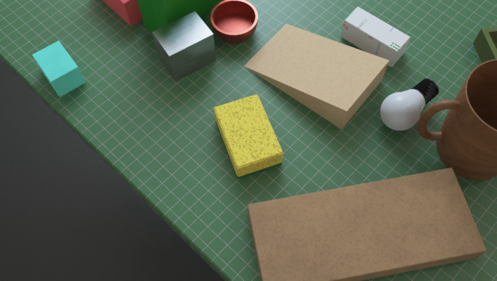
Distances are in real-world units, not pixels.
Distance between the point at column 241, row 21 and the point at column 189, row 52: 10.8 centimeters
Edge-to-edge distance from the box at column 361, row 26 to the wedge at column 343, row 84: 2.5 centimeters
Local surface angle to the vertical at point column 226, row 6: 5 deg
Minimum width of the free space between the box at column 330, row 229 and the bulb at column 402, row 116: 6.0 centimeters
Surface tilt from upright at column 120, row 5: 1 deg
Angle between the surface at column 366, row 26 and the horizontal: 0 deg
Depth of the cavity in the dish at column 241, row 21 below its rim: 2.1 centimeters
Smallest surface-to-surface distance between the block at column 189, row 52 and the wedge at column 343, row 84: 3.8 centimeters
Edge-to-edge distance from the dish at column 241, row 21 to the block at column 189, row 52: 1.7 centimeters
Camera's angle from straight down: 28 deg
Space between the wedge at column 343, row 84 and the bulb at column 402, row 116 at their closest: 2.2 centimeters
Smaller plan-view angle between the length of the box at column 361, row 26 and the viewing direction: 49 deg
